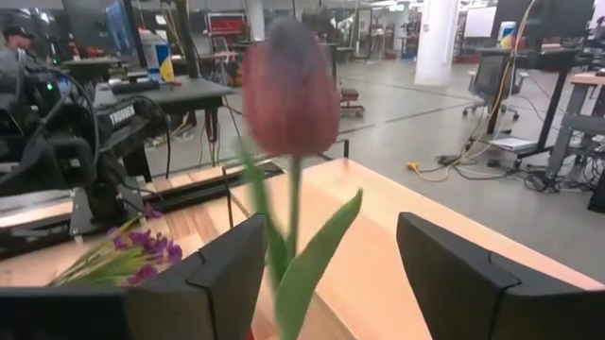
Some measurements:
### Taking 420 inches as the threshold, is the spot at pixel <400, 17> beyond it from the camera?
no

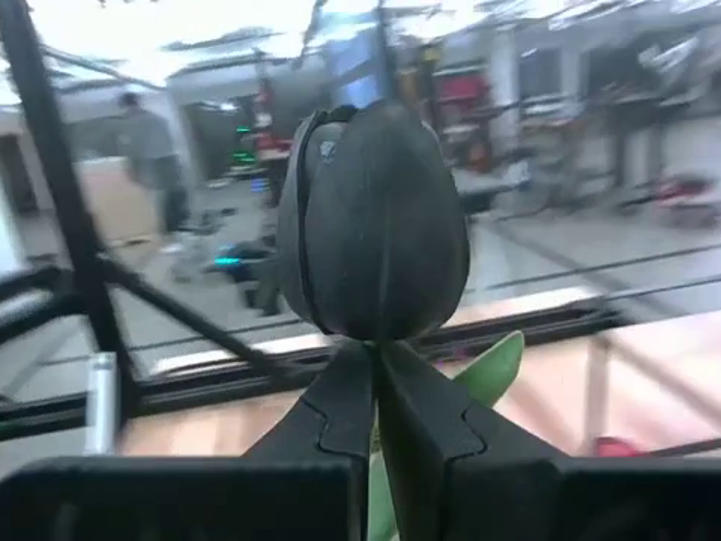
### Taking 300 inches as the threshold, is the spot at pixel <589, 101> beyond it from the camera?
no

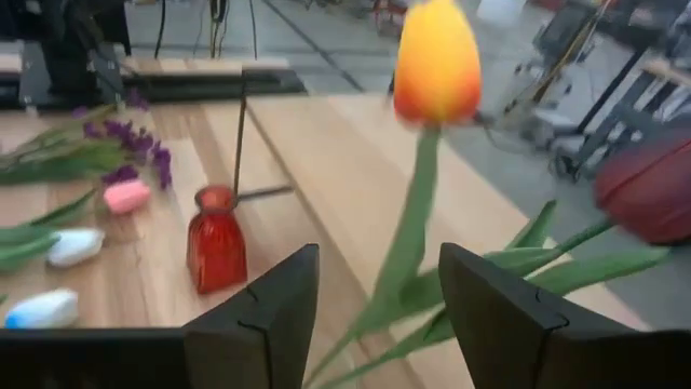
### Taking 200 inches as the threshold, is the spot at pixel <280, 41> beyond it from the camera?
no

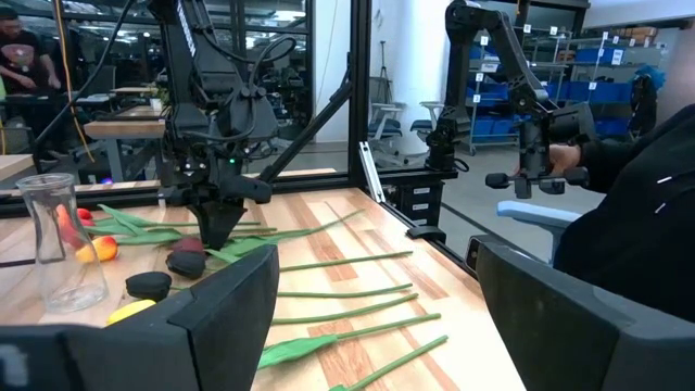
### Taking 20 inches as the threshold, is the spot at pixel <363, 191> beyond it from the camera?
yes

